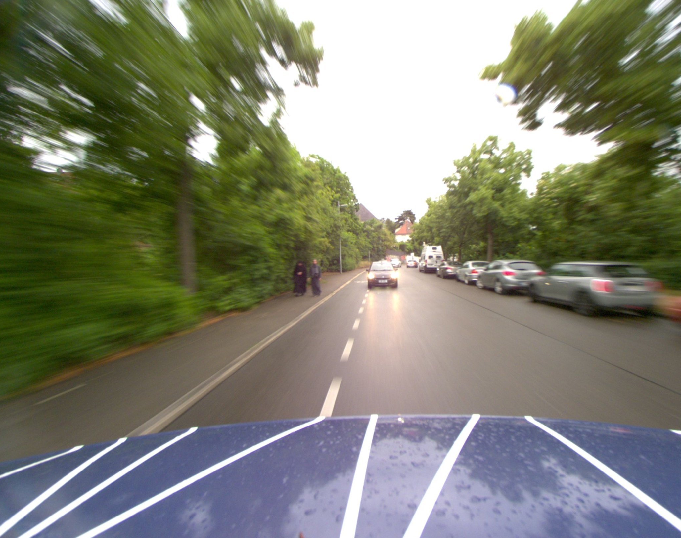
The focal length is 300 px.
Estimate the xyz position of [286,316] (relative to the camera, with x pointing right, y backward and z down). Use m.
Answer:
(-1.50, -9.12, 1.38)

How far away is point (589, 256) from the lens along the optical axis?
16.2 m

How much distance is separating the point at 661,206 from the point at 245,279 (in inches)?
692

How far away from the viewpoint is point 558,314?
796cm

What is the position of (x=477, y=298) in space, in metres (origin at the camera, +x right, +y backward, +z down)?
(5.52, -11.47, 1.17)

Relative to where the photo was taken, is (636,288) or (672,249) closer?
(636,288)

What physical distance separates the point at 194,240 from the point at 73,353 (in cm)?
592

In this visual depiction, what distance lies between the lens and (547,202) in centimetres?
1638

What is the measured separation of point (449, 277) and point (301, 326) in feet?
63.4

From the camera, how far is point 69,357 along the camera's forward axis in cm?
408

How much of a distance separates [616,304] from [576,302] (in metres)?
0.89

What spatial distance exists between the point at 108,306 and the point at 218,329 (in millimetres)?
2847

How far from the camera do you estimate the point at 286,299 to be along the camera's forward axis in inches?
500

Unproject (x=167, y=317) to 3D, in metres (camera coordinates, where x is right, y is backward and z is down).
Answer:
(-3.29, -6.31, 0.93)

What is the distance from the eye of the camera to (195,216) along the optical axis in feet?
28.3

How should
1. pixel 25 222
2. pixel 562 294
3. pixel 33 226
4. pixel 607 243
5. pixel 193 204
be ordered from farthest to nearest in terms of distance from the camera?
pixel 607 243 > pixel 193 204 > pixel 562 294 > pixel 33 226 > pixel 25 222

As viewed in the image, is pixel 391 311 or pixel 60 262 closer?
pixel 60 262

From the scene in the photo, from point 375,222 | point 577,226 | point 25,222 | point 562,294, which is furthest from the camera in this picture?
point 375,222

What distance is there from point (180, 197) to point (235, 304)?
10.3ft

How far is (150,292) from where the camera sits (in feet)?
19.9

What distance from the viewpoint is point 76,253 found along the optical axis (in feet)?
17.5

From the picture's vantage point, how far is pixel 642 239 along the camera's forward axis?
11.9 m

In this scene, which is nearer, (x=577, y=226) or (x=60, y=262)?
(x=60, y=262)
